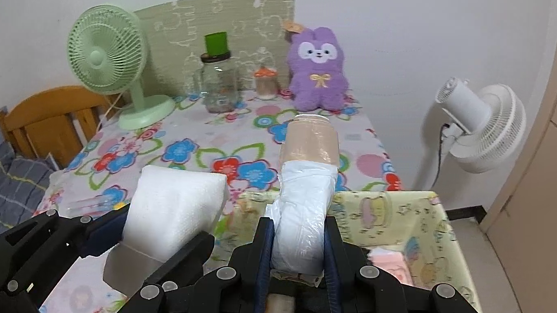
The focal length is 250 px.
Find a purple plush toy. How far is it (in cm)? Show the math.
Position in the image: (315, 58)
Edge pixels: (291, 71), (342, 68)
Size in the image = √((342 - 291)² + (71 - 68)²) = 51 px
Real size ≈ 11.9 cm
Distance = focal length · real size / size in the image = 250 · 11.9 / 51 = 58.3 cm
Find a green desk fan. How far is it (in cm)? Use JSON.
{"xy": [106, 41], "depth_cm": 35.3}
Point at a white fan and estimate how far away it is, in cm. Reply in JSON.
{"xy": [487, 131], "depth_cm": 52.1}
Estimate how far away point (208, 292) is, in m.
0.067
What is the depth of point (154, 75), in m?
0.629
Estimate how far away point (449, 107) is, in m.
0.564
